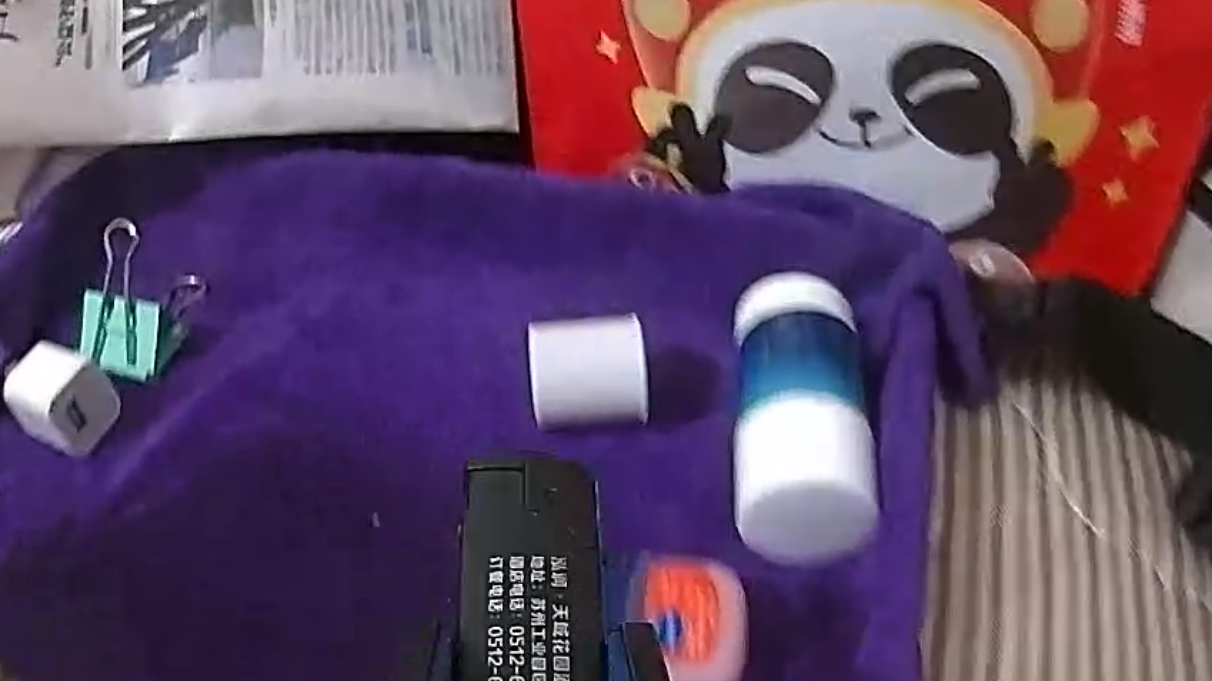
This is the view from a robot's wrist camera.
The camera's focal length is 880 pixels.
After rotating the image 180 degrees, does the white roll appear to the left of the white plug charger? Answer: yes
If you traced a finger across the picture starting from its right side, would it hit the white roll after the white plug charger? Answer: no
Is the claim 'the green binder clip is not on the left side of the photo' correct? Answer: no
